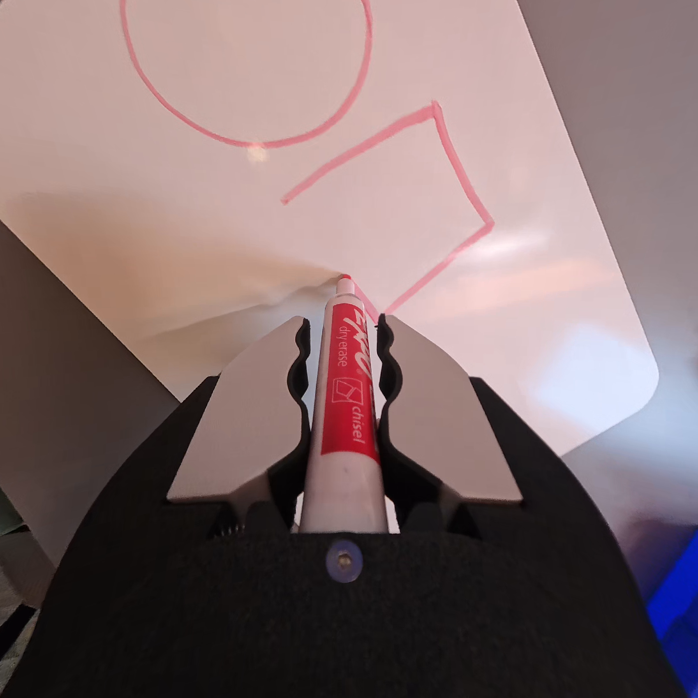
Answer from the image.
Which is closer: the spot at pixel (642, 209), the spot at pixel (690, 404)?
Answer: The spot at pixel (642, 209).
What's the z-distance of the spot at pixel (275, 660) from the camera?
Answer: 1.6 inches.
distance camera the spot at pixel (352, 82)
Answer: 5.1 inches.
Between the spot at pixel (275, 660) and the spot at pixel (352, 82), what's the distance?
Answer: 7.0 inches.
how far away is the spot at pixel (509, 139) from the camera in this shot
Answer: 5.6 inches.
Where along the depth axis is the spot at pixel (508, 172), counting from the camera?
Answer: 5.8 inches.
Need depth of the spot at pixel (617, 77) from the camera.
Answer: 5.5 inches.
